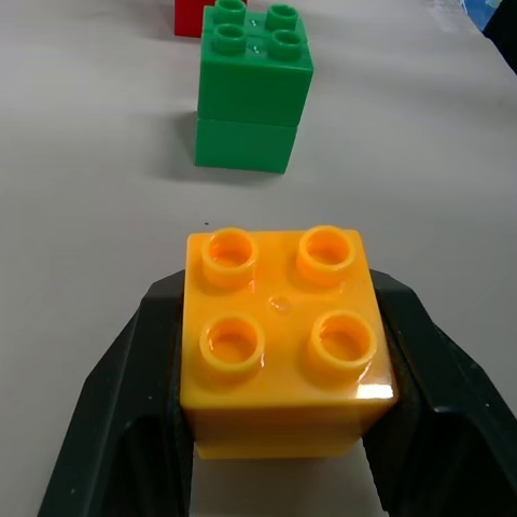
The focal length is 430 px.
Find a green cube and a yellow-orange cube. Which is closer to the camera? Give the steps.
Green cube: pixel (228, 144), depth ≈ 13.2 cm
Yellow-orange cube: pixel (288, 377), depth ≈ 6.4 cm
Depths: 6.4 < 13.2
Closer to the camera: yellow-orange cube
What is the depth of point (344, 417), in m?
0.067
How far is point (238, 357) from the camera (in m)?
0.067
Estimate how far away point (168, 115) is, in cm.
15.3
